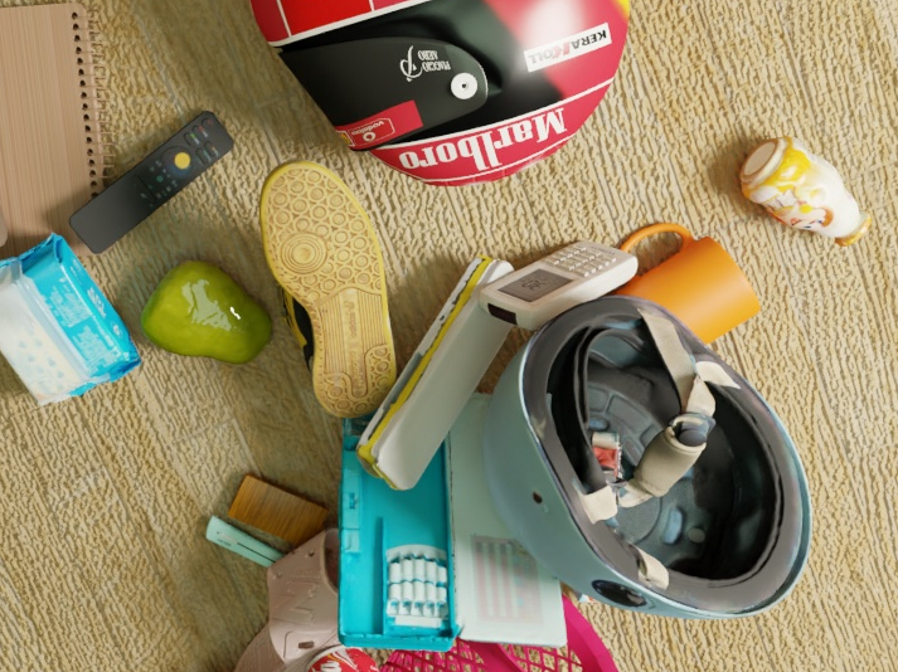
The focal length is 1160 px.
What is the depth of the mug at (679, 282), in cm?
98.5
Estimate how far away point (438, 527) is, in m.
0.936
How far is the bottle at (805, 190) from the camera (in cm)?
97.1
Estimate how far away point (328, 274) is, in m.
0.889
